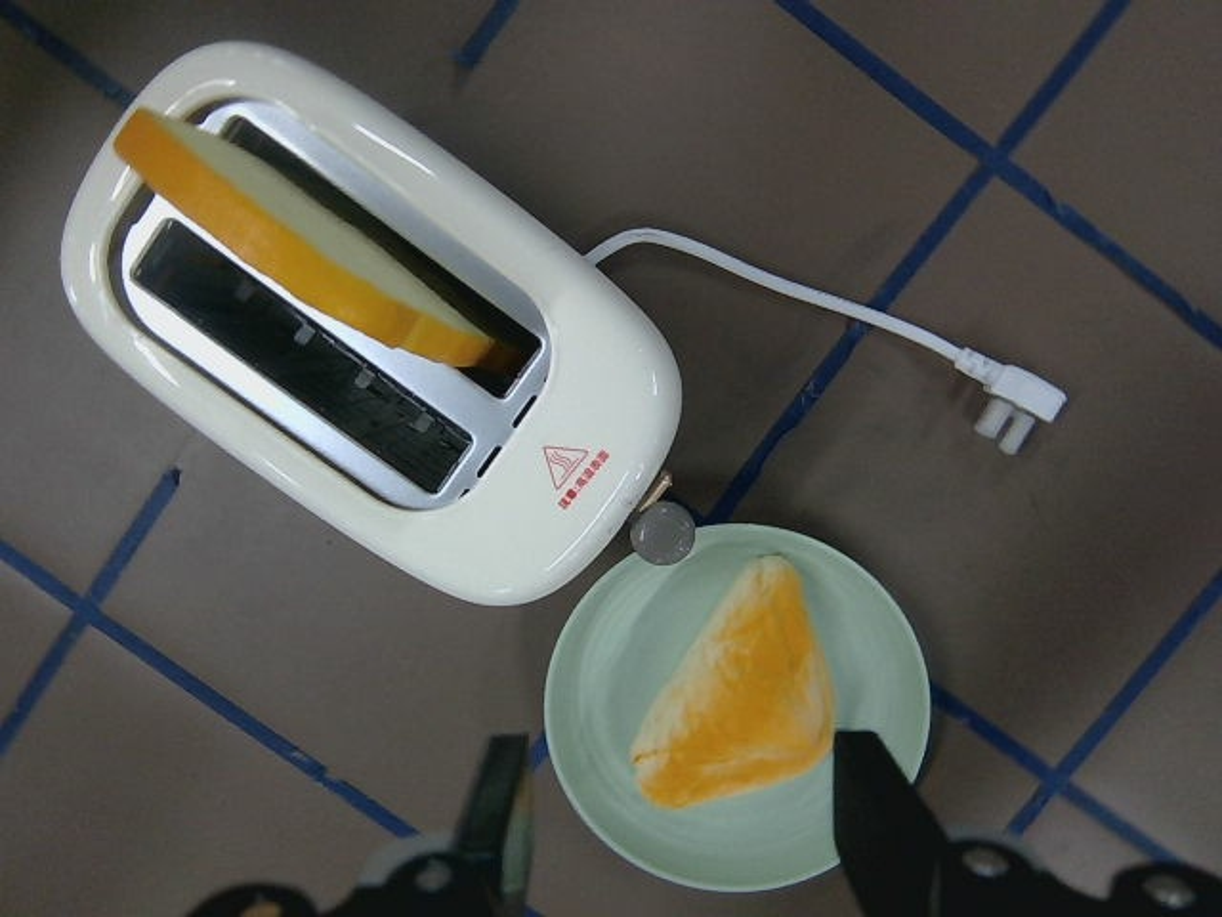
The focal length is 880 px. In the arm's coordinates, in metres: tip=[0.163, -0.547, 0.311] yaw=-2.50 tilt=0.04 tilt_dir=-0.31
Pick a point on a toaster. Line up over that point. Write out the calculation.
Toaster: at (482, 478)
Where the gripper would land: (653, 531)
Offset right in the picture ≈ -0.063 m
Offset up in the picture ≈ 0.043 m
Picture right, in the arm's axes = (cos(yaw), sin(yaw)) = (cos(-2.50), sin(-2.50)) = (-0.801, -0.598)
Picture up, in the arm's axes = (-sin(yaw), cos(yaw)) = (0.598, -0.801)
Move = offset right * picture right + offset up * picture up = -0.063 * (-0.801, -0.598) + 0.043 * (0.598, -0.801) = (0.076, 0.003) m
Target = tip + move = (0.163, -0.547) + (0.076, 0.003) = (0.239, -0.544) m
Distance to move = sqrt(0.076^2 + 0.003^2) = 0.076 m
Lined up before the move (within 0.02 m)? 0.076 >= 0.02, so no
